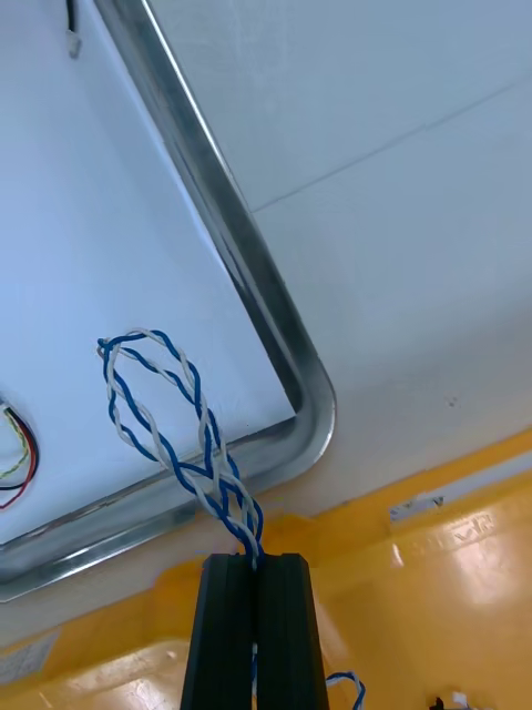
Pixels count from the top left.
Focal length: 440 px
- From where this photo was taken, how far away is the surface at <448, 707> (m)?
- Around 0.285 m.
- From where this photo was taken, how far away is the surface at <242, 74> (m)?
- Around 0.210 m.
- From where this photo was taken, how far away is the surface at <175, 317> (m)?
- Around 0.234 m.
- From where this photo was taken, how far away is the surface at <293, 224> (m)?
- Around 0.225 m.
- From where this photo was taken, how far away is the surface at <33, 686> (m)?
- Around 0.213 m.
